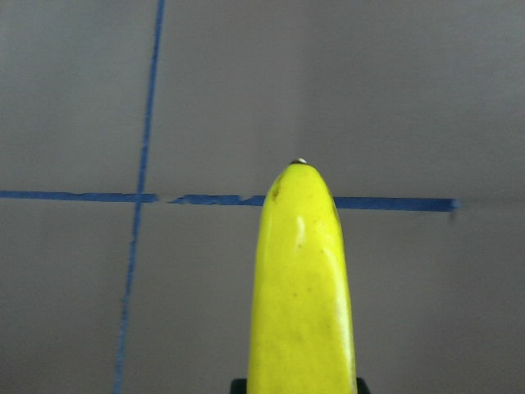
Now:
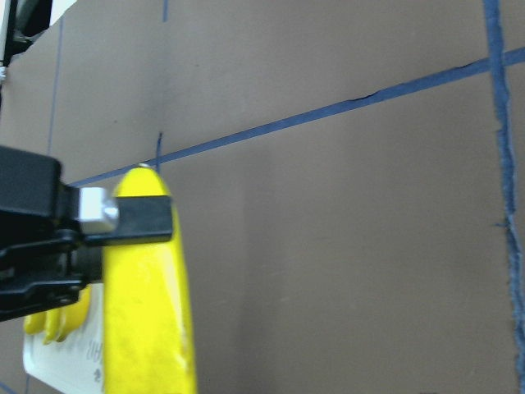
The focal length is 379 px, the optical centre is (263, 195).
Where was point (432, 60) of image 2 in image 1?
[112, 184]
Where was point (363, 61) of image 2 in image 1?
[81, 168]
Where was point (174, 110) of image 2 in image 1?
out of view
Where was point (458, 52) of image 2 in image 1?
[124, 184]
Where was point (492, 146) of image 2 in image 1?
[125, 251]
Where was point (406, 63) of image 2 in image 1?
[100, 180]
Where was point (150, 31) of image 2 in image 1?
out of view
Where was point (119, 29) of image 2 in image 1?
out of view
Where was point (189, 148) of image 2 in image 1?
out of view
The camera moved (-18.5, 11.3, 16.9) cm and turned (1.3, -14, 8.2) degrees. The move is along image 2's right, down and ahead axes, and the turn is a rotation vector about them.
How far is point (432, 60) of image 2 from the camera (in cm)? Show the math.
In image 1: (112, 184)
Lens distortion: small
Without the rotation = (112, 184) rotated by (-1.3, 14, -8.2) degrees = (212, 207)
Disparity in x = 212 − 432 = -220 px
Pixels from centre = 212 − 263 = -51 px
Depth = (focal length × move right − pixels from centre × move ahead) ÷ disparity = (379 × (-18.5) − (-51) × 16.9) ÷ (-220) = (-7011.5 − (-861.9)) ÷ (-220) = -6149.6 ÷ (-220) = 28.0 cm
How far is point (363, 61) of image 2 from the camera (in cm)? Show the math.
In image 1: (81, 168)
Lens distortion: small
Without the rotation = (81, 168) rotated by (-1.3, 14, -8.2) degrees = (183, 196)
Disparity in x = 183 − 363 = -180 px
Pixels from centre = 183 − 263 = -80 px
Depth = (focal length × move right − pixels from centre × move ahead) ÷ disparity = (379 × (-18.5) − (-80) × 16.9) ÷ (-180) = (-7011.5 − (-1352)) ÷ (-180) = -5659.5 ÷ (-180) = 31.4 cm
